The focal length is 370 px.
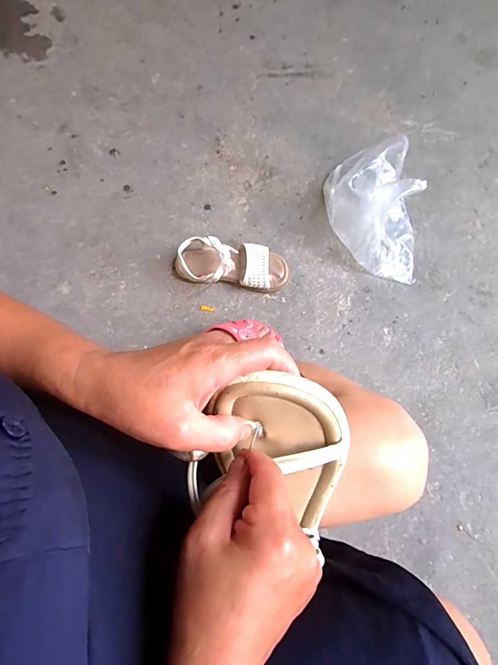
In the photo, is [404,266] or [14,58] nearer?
[404,266]

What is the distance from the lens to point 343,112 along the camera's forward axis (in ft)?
2.97

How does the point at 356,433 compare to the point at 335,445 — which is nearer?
the point at 335,445

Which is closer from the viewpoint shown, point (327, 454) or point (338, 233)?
point (327, 454)

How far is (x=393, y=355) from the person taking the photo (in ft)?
2.42

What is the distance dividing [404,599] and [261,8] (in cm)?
131.6

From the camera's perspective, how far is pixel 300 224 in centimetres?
80.8

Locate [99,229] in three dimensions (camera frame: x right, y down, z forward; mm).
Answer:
(-329, -227, 803)

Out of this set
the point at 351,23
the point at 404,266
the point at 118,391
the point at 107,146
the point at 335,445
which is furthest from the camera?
the point at 351,23

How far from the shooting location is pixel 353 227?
0.78 m

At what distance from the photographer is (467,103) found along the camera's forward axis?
91.9 cm

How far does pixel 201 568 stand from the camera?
7.02 inches

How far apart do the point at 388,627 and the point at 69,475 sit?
0.772 ft

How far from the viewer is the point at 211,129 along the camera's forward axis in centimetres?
88.6

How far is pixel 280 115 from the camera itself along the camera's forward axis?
2.970 ft

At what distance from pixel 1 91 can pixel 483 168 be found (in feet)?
3.88

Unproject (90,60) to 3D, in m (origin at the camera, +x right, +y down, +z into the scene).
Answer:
(-0.410, -0.702, 0.944)

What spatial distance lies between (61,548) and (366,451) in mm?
232

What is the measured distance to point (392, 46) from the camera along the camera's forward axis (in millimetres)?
968

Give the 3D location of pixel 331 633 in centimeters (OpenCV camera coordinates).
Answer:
(5.8, 21.3, 25.9)

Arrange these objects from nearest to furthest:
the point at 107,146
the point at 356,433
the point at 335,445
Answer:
the point at 335,445, the point at 356,433, the point at 107,146

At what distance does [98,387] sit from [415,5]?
1.35m

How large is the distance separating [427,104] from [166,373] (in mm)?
1057
